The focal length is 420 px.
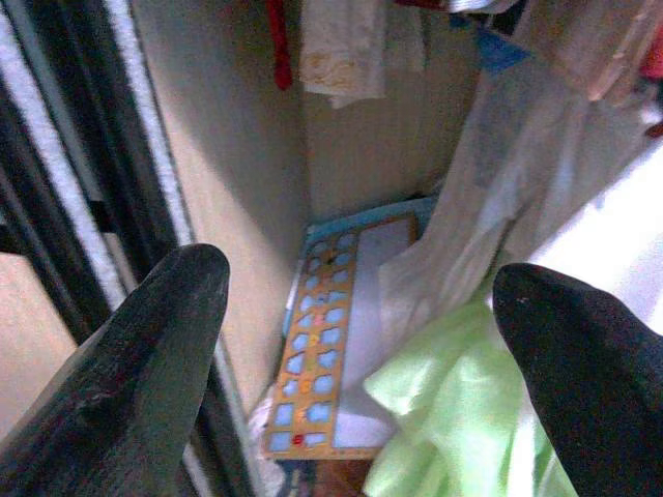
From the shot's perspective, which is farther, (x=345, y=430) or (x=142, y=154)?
(x=345, y=430)

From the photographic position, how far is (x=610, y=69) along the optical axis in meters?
0.196

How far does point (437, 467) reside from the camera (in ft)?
1.183

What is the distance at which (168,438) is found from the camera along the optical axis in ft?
0.224

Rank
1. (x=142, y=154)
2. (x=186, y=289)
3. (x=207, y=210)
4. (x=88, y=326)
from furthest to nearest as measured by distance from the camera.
(x=207, y=210), (x=88, y=326), (x=142, y=154), (x=186, y=289)

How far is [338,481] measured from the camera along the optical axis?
0.505 meters

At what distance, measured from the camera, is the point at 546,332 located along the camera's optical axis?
0.260 ft

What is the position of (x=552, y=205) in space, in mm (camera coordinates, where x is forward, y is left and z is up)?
(274, -143, 28)

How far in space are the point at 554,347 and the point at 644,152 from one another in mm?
194

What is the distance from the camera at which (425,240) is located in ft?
1.975

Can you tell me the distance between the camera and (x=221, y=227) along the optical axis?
1.475 ft

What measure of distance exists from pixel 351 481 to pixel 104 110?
458 millimetres

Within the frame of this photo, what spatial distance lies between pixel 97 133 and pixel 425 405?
325 mm

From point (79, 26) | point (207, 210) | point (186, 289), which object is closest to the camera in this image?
point (186, 289)

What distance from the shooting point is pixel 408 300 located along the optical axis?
0.560 metres

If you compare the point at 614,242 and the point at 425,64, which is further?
the point at 425,64

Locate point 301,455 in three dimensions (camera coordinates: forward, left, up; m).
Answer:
(0.495, 0.039, -0.245)

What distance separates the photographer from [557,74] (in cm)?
22.1

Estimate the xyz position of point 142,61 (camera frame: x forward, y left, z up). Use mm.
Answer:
(200, 92, 90)

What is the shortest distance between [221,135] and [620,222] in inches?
14.14

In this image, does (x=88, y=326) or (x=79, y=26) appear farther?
(x=88, y=326)

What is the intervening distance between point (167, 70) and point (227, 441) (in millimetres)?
322

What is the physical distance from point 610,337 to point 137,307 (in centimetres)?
7.6
